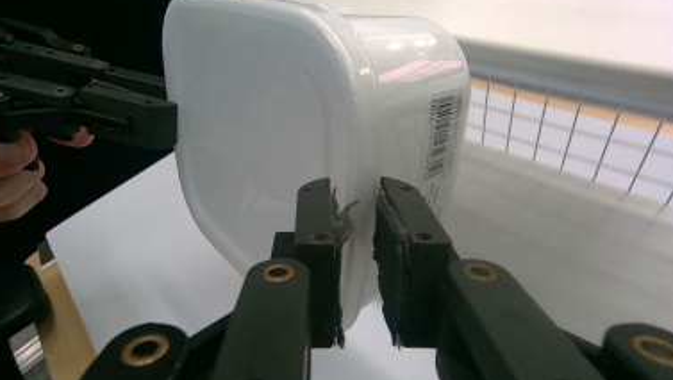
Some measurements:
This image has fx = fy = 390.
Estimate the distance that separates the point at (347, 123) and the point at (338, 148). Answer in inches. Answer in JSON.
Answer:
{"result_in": 0.4}
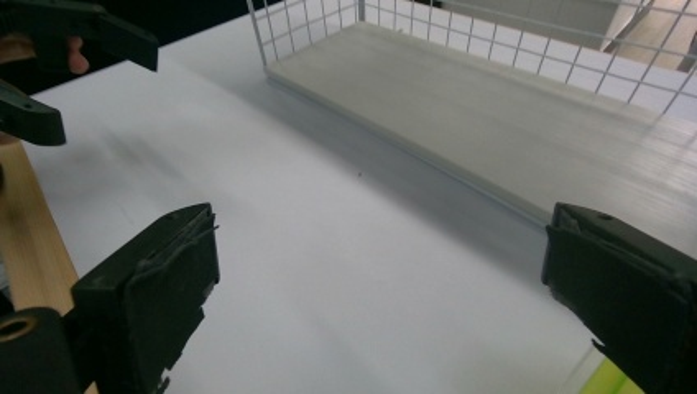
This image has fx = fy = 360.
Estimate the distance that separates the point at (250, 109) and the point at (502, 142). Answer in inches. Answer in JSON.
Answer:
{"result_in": 9.3}
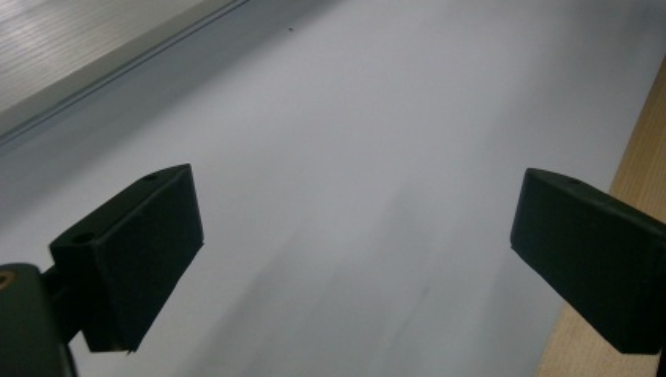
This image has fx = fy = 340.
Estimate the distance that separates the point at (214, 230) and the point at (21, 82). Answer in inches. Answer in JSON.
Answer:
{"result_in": 4.9}
